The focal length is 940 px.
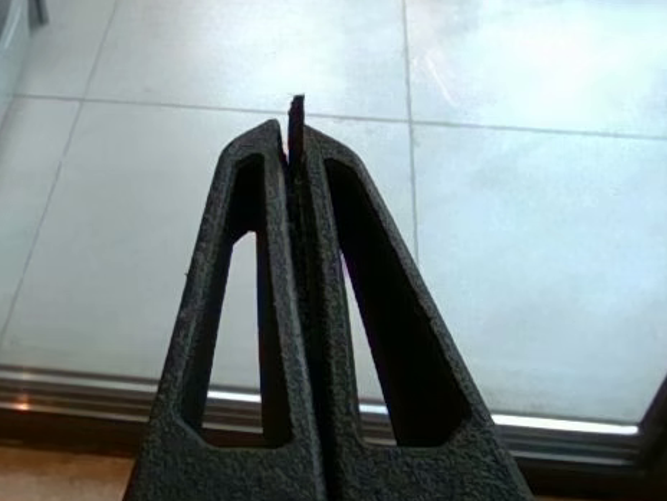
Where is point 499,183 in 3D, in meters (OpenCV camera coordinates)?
(0.153, -0.062, 0.915)

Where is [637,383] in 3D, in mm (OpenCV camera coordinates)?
(338, 150, 1122)

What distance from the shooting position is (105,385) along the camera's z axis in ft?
3.843

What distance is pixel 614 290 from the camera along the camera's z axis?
1008 mm

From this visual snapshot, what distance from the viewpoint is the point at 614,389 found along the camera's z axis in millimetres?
1135

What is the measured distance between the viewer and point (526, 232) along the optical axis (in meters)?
0.956

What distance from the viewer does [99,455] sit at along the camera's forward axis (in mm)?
1196

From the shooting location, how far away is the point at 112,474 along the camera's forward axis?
3.863ft

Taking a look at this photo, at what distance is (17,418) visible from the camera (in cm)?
117.6

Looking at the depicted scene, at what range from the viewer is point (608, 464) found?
121.3 centimetres

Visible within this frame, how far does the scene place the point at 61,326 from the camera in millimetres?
1106

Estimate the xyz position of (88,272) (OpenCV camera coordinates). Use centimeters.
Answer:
(-28.2, 2.8, 105.7)
